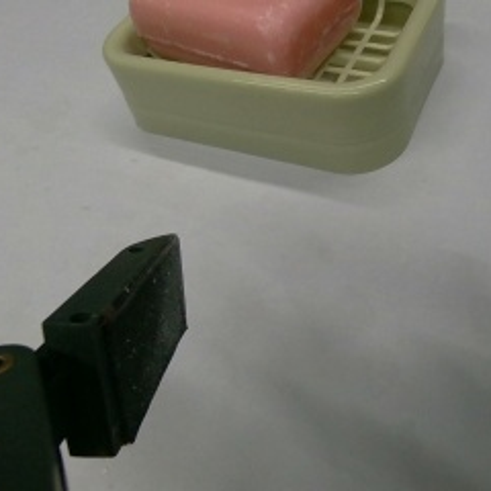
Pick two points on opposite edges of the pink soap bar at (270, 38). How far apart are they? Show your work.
Physical span ~ 7.8 cm
Edge pixels: (142, 38), (342, 38)
Span in pixels = 342 - 142 = 200 px
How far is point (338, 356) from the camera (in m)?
0.123
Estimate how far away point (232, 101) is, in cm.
15.3
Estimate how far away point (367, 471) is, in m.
0.107
